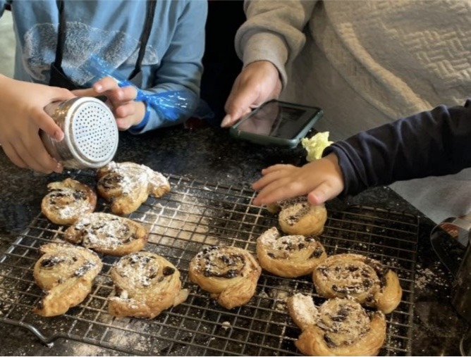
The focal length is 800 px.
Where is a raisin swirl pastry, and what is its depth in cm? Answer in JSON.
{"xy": [358, 281], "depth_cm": 87.3}
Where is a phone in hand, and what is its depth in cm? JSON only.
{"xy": [277, 124], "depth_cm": 109.2}
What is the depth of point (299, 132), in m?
1.07
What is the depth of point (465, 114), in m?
0.94
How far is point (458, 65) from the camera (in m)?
0.98
